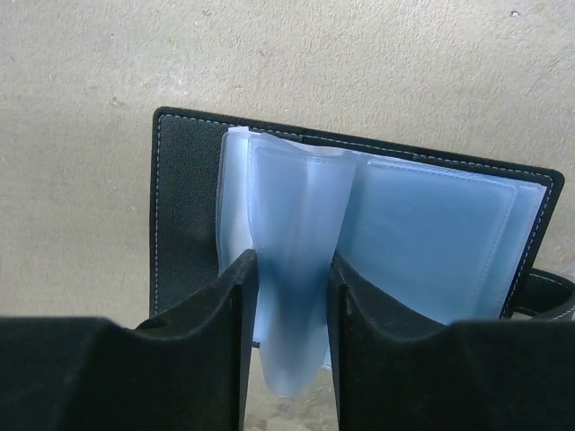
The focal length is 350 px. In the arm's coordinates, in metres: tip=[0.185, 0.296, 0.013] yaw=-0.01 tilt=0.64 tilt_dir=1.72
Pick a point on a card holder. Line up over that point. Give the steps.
Card holder: at (184, 206)
Where the gripper would land: (290, 257)
Gap right in the image ≈ -0.045 m
Gap up in the image ≈ 0.022 m
Image right, in the arm's axes = (cos(yaw), sin(yaw)) = (cos(-0.01), sin(-0.01)) = (1.000, -0.010)
Image up, in the arm's axes = (-sin(yaw), cos(yaw)) = (0.010, 1.000)
Move = gap right × image right + gap up × image up = -0.045 × (1.000, -0.010) + 0.022 × (0.010, 1.000) = (-0.045, 0.022) m
Target = tip + move = (0.185, 0.296) + (-0.045, 0.022) = (0.140, 0.318) m
Length of the move = √((-0.045)² + 0.022²) = 0.050 m
Lined up already (within 0.02 m)? 0.050 ≥ 0.02, so no
